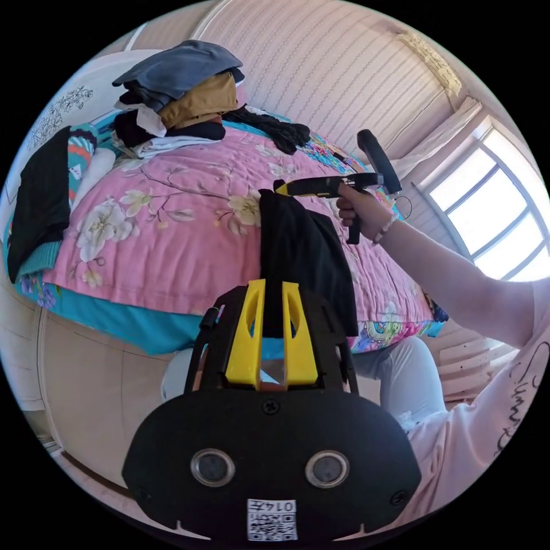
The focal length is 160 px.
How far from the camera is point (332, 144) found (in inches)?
53.15

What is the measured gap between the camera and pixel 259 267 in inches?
11.18

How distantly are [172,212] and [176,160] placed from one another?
0.704ft

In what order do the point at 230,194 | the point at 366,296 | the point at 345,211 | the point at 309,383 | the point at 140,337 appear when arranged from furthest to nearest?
the point at 366,296 → the point at 230,194 → the point at 345,211 → the point at 140,337 → the point at 309,383

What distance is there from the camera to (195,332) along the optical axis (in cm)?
21.9

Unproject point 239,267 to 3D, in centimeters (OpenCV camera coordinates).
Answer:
(-6.3, -2.3, 26.5)

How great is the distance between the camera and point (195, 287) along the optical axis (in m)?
0.223

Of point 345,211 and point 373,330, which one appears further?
point 373,330

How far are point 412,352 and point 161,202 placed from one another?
821mm

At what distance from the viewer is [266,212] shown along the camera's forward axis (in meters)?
0.321

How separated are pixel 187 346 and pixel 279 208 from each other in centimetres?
31.7

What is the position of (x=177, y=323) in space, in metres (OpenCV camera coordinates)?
(-0.149, 0.064, 0.210)

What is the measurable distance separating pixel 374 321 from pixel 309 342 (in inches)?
15.99

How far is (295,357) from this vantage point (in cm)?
6.9

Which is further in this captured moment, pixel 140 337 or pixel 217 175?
pixel 217 175

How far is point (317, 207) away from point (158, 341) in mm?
543

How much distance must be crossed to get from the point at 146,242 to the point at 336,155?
140.2 cm

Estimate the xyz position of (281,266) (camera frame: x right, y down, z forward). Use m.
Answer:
(0.007, -0.026, 0.282)

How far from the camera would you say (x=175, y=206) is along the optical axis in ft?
0.825

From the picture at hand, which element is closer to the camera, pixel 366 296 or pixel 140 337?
pixel 140 337

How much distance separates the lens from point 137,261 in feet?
0.630

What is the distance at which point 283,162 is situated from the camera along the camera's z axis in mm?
525

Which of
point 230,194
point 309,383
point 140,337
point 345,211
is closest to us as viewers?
point 309,383
